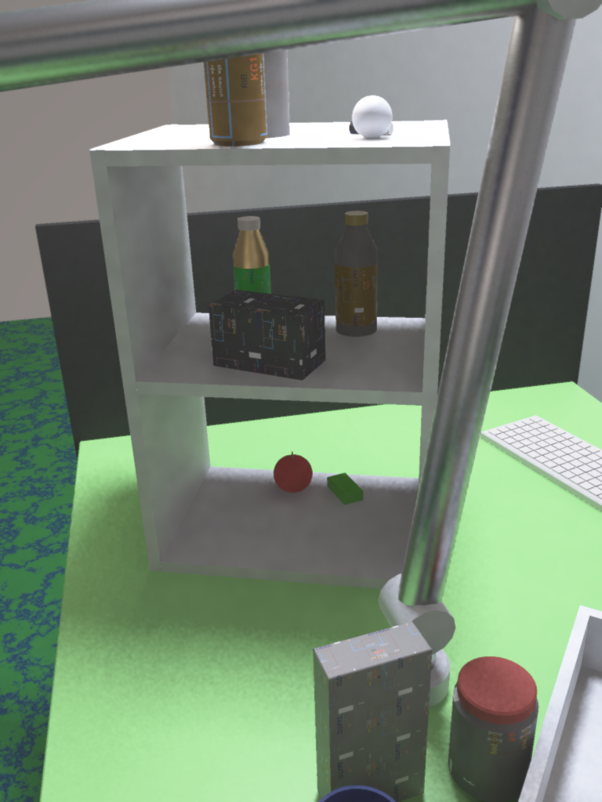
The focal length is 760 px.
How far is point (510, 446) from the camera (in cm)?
129.4
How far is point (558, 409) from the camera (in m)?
1.447
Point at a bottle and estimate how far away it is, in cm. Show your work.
Position in the image: (356, 278)
Edge pixels: (356, 211), (356, 336)
Apparent span = 336 - 211 = 125 px
True span ≈ 16.5 cm
Distance from the camera = focal length · true span / apparent span = 760 · 16.5 / 125 = 100.3 cm
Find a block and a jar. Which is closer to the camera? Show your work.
Block: at (345, 488), depth ≈ 114.7 cm
Jar: at (492, 728), depth ≈ 66.5 cm
Depths: 66.5 < 114.7
Answer: jar
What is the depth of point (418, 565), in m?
0.753
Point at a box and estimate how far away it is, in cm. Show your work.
Position in the image: (373, 712)
Edge pixels: (315, 714), (428, 711)
Apparent span = √((428 - 315)² + (714 - 711)²) = 113 px
True span ≈ 10.0 cm
Distance from the camera = focal length · true span / apparent span = 760 · 10.0 / 113 = 67.3 cm
